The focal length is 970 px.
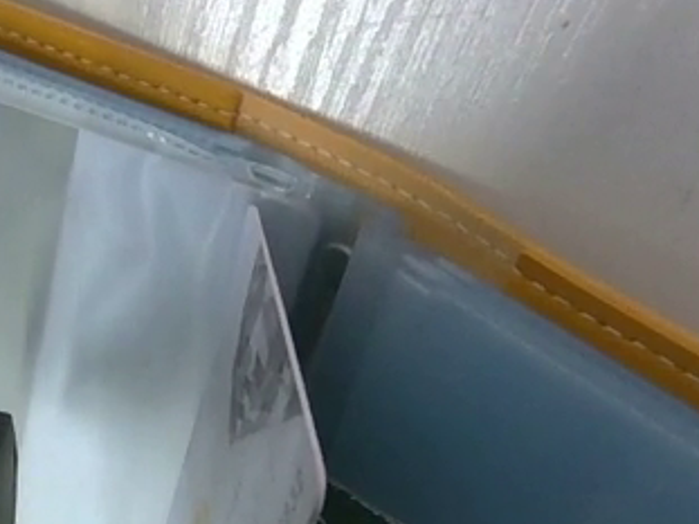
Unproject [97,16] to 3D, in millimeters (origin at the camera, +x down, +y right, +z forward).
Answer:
(-35, -35, 134)

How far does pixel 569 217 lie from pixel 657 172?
1.1 cm

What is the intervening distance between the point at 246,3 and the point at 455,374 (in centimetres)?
5.5

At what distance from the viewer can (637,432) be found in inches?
4.97

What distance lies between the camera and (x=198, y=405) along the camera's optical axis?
143 mm

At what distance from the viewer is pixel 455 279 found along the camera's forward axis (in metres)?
0.127

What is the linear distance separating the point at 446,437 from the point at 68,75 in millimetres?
72

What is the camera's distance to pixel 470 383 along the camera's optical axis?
13.0 centimetres

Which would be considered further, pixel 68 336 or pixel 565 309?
pixel 68 336

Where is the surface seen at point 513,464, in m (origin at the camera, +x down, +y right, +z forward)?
(0.027, 0.021, 0.133)

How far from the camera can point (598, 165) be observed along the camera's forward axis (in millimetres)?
121

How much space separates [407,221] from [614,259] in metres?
0.024

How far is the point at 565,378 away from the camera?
0.126 meters

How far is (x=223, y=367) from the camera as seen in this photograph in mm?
134

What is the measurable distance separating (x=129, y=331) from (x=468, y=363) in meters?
0.049

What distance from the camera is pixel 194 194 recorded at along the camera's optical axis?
0.130 m

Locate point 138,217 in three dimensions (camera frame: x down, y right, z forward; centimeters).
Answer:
(-0.6, -3.0, 13.4)

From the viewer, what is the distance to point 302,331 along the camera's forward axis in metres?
0.136

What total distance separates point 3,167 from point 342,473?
0.218ft
